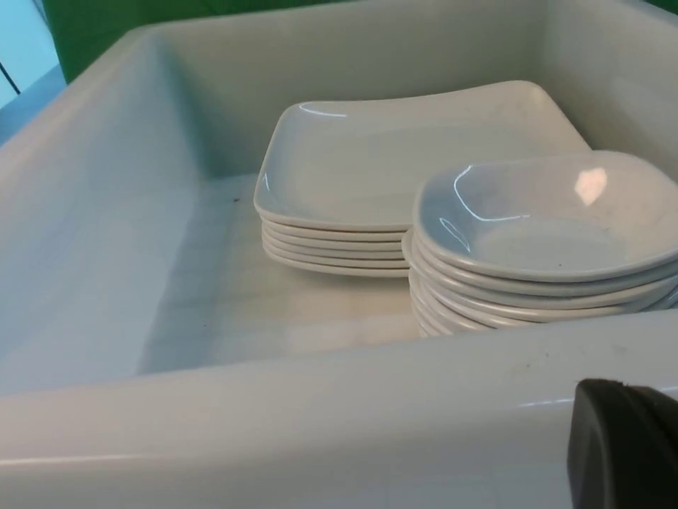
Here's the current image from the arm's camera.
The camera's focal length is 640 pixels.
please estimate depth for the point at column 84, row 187 0.384 meters
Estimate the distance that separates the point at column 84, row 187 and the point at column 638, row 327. 0.323 meters
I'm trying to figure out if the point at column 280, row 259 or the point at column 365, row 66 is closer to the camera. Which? the point at column 280, row 259
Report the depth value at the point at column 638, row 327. 0.159 meters
